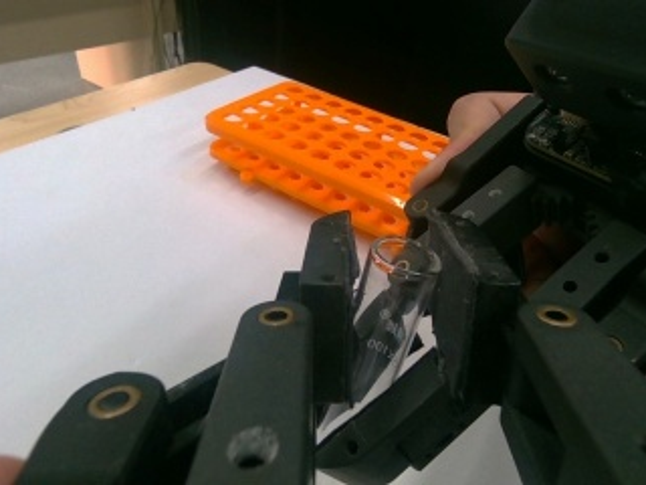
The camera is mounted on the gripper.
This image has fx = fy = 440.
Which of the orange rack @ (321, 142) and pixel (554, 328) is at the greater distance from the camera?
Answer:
the orange rack @ (321, 142)
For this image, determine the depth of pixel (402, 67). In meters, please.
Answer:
1.108 meters
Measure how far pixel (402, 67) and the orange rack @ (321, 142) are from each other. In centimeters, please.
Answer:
86.1 centimeters
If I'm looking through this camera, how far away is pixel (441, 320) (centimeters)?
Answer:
8.7 centimeters
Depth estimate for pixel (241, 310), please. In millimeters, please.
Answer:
280 millimeters
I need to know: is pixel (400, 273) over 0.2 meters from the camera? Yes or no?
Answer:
no
